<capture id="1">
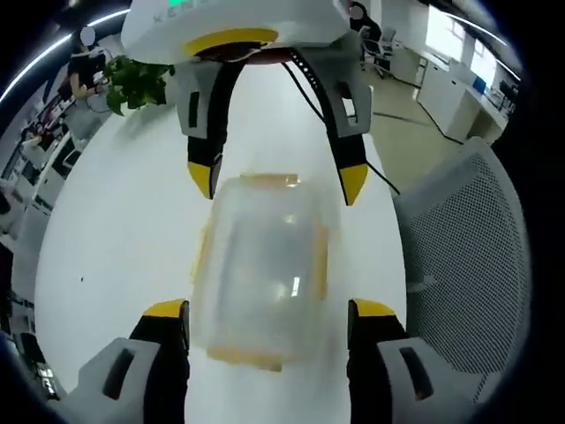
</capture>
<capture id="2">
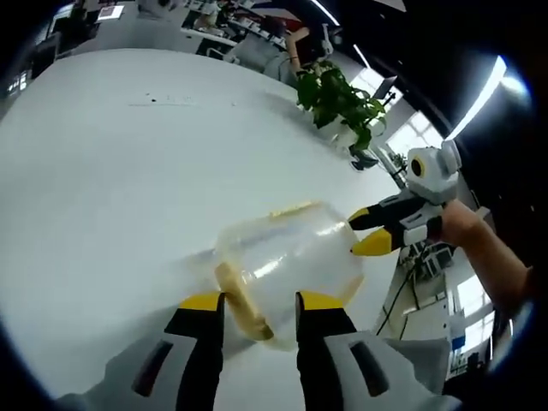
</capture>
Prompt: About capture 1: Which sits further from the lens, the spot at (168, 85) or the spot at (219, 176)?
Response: spot at (168, 85)

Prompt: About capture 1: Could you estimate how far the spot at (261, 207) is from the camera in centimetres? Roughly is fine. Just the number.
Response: 26

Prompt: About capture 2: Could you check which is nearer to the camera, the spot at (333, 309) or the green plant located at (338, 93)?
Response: spot at (333, 309)

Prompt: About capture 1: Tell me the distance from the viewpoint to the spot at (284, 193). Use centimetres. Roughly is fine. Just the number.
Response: 27

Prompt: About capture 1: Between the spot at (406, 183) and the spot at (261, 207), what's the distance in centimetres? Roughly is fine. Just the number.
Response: 151

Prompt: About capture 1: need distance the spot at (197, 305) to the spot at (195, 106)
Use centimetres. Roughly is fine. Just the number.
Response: 22

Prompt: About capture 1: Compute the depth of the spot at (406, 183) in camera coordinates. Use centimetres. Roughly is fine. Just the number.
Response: 127

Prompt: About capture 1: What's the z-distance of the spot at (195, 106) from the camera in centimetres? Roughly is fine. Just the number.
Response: 10

